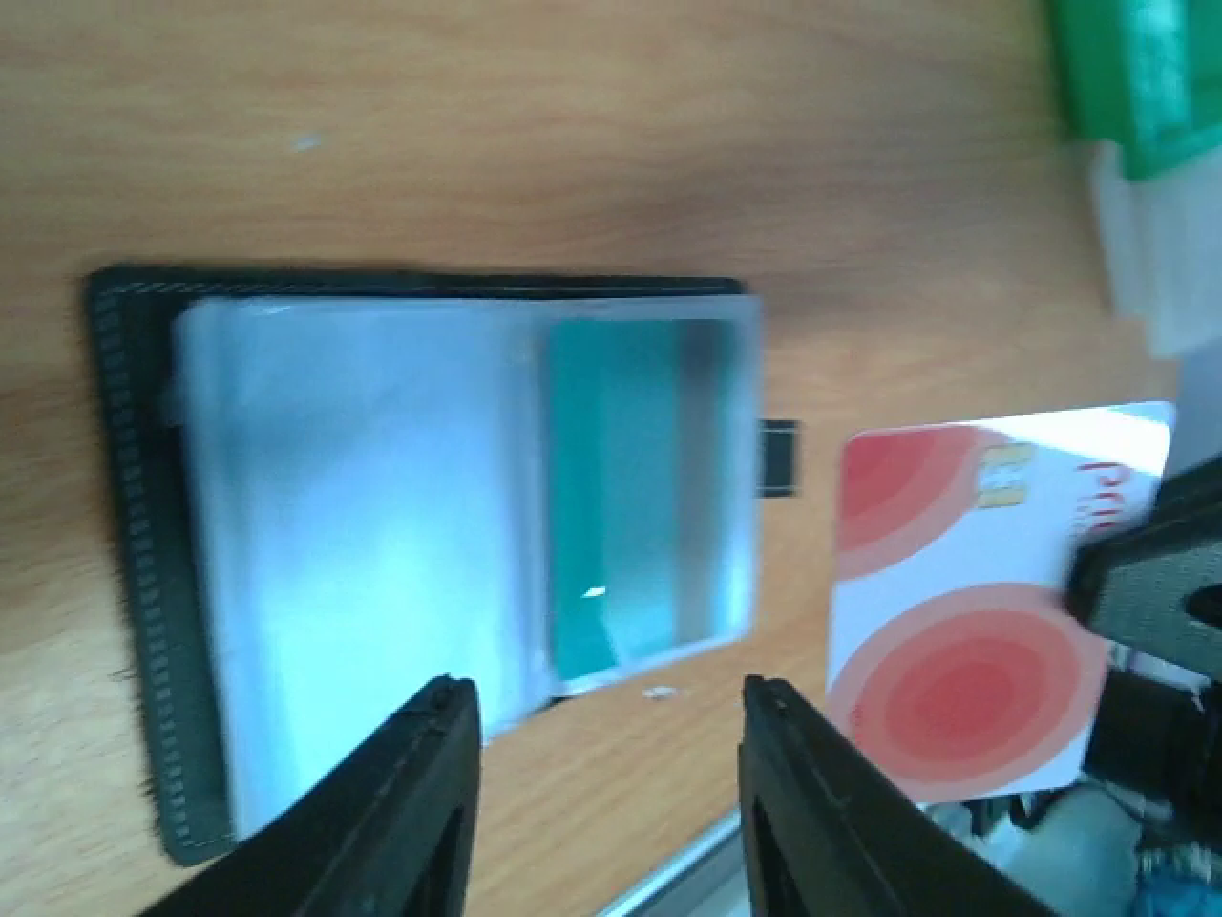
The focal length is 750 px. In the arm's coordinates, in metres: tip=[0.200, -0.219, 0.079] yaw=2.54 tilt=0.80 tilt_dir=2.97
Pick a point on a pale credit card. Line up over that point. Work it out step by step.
Pale credit card: pixel (965, 682)
Going straight down, the gripper lands at: (386, 594)
Gap right in the picture ≈ 0.072 m
Gap up in the picture ≈ -0.013 m
Picture right, in the arm's axes = (cos(yaw), sin(yaw)) = (cos(2.54), sin(2.54)) = (-0.824, 0.566)
Picture up, in the arm's axes = (-sin(yaw), cos(yaw)) = (-0.566, -0.824)
Move = gap right × picture right + gap up × picture up = 0.072 × (-0.824, 0.566) + (-0.013) × (-0.566, -0.824) = (-0.052, 0.051) m
Goal = tip + move = (0.200, -0.219) + (-0.052, 0.051) = (0.148, -0.168) m
Distance to move = √((-0.052)² + 0.051²) = 0.073 m
Lined up before the move (within 0.02 m)? 0.073 ≥ 0.02, so no
